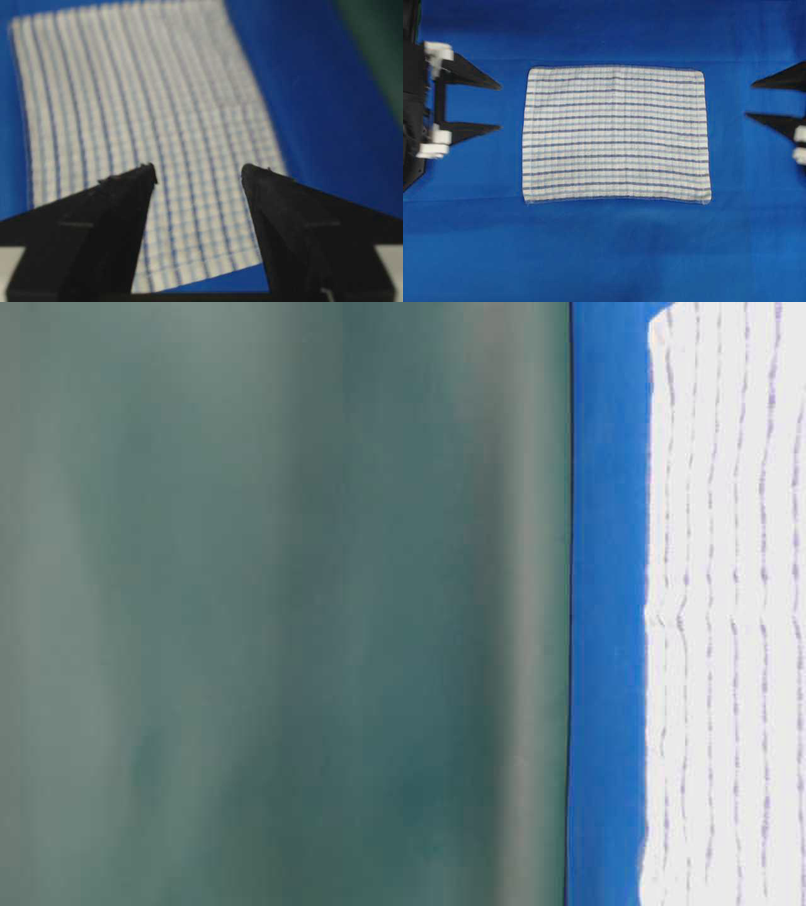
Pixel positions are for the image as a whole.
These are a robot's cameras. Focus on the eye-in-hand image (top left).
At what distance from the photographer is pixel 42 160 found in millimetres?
417

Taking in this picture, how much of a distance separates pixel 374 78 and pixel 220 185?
257mm

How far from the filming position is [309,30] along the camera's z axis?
0.550m

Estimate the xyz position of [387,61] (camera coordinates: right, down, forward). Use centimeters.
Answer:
(23.9, -12.1, 51.9)

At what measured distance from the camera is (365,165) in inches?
18.11

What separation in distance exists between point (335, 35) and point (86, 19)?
1.073 ft

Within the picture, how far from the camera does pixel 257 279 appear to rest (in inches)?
15.36

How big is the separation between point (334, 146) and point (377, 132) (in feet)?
0.199

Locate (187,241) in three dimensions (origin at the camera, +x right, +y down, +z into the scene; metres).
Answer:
(-0.011, 0.083, 0.399)

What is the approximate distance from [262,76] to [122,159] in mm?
201

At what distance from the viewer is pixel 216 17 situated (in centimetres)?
54.1

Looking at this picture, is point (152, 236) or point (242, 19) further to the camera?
point (242, 19)

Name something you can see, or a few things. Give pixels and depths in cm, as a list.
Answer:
- towel (138, 94): 46.7 cm

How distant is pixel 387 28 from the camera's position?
21.00 inches

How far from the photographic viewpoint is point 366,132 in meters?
0.480

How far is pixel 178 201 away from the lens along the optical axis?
1.370 ft
